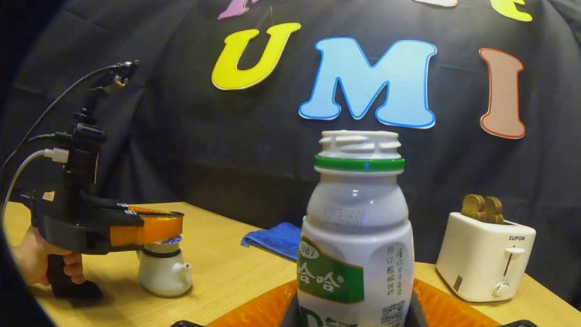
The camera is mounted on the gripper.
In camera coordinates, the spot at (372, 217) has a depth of 8.4cm.
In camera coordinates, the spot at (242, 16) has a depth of 88.4cm.
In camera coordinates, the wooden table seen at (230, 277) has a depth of 37.7cm.
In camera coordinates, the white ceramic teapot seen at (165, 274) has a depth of 25.9cm.
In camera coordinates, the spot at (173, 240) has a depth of 27.1cm.
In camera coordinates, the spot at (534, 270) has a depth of 31.6cm.
